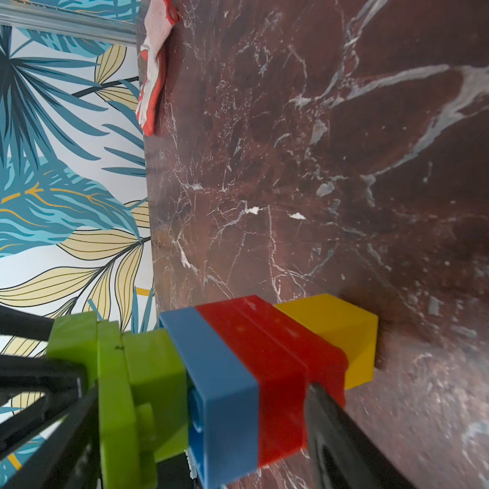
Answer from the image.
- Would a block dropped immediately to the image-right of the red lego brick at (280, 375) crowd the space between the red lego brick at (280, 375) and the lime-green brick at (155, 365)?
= no
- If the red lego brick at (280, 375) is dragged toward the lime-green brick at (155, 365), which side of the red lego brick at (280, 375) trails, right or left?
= right
